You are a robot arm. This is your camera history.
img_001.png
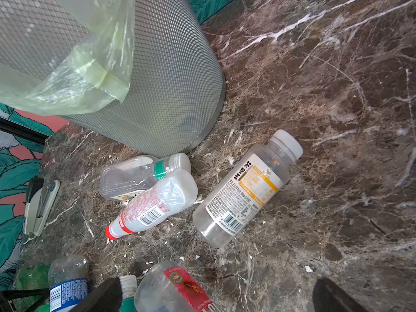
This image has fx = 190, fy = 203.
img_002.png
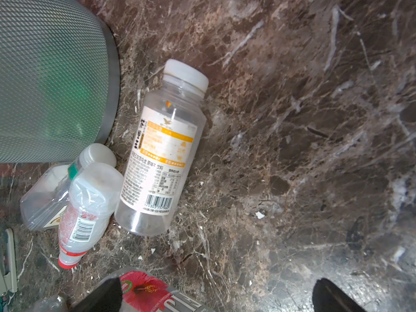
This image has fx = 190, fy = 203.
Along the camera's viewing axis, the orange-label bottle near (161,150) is 16.3 cm out.
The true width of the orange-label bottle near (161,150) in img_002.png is 5.5 cm.
